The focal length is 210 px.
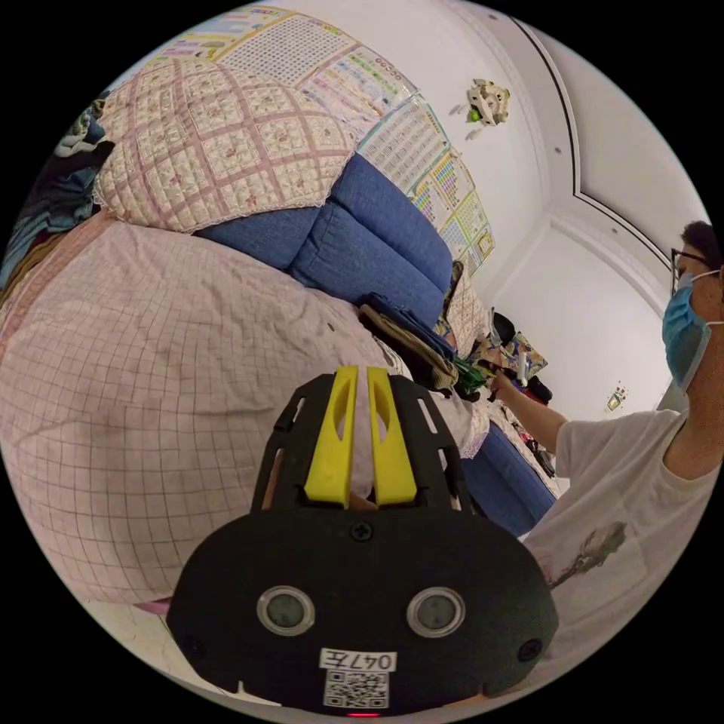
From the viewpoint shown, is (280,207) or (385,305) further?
(385,305)

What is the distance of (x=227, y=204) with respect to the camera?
0.391 m

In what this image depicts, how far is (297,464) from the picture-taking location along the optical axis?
6.9cm

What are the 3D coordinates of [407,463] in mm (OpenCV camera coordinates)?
(15, 34, 71)

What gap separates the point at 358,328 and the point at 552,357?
2604mm

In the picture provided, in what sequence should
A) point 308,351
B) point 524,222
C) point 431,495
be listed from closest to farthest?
point 431,495
point 308,351
point 524,222

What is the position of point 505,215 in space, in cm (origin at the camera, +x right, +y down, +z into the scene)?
(147.7, -163.1, 159.0)

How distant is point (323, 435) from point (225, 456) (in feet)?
0.557

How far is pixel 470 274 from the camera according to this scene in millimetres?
2040

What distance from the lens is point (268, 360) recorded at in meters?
0.324

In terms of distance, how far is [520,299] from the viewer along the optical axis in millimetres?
2195

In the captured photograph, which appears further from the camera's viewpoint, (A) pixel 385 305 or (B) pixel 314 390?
(A) pixel 385 305

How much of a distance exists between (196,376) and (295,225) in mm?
611

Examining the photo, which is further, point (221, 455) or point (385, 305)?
point (385, 305)

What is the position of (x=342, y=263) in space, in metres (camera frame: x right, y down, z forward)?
(-0.090, -0.400, 0.739)

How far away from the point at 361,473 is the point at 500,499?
4.752 ft

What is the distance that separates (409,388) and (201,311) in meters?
0.372

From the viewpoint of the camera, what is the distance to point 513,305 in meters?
2.268

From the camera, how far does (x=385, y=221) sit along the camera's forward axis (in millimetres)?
790

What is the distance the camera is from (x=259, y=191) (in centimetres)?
42.6

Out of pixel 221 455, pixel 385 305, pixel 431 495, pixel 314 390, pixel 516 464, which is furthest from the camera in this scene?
pixel 516 464

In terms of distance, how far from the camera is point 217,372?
24.0cm

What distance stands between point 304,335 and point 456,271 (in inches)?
56.26
